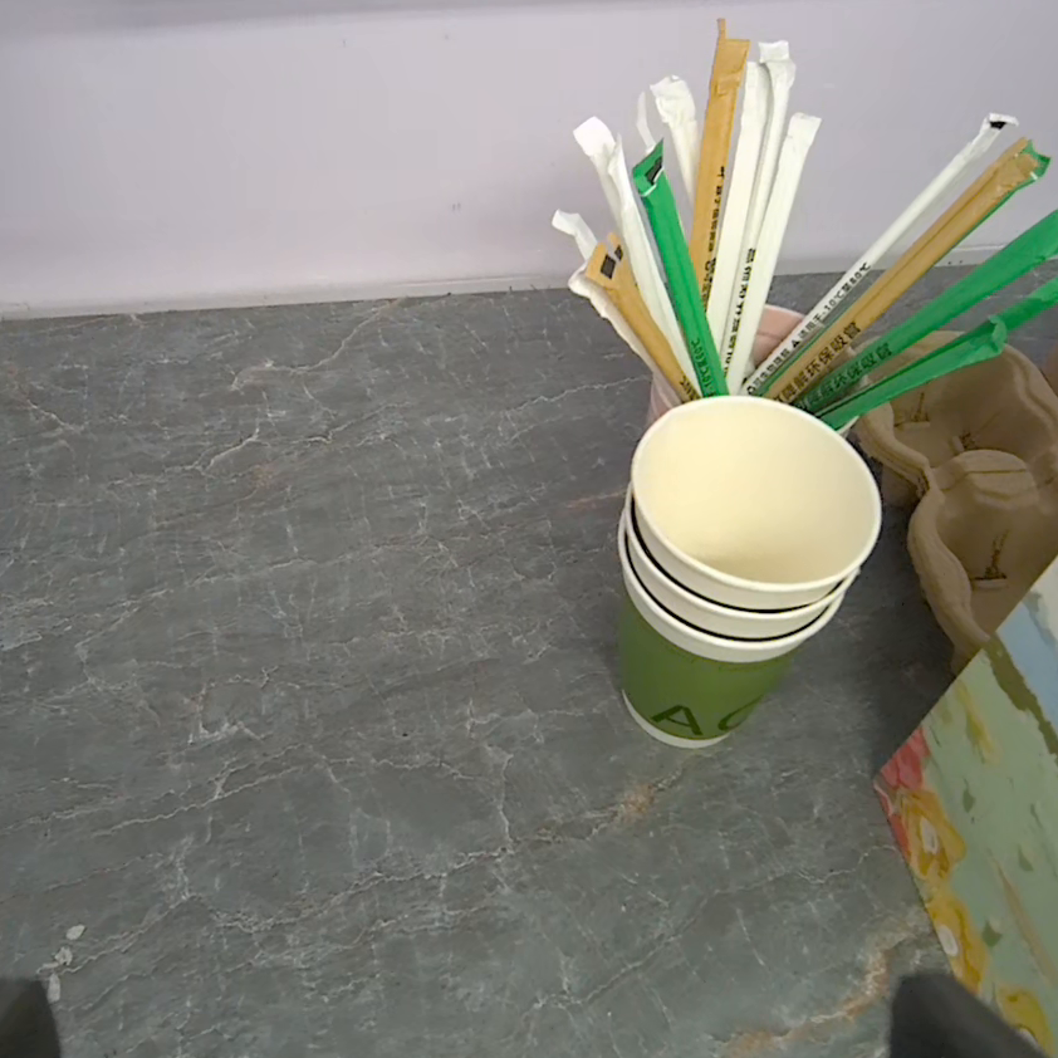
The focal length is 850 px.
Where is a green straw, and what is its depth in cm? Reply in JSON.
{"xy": [659, 207], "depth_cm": 29.4}
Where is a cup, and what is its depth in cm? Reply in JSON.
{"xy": [752, 485], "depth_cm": 35.1}
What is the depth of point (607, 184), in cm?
35.3
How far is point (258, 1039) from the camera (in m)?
0.344
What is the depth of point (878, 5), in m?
0.523
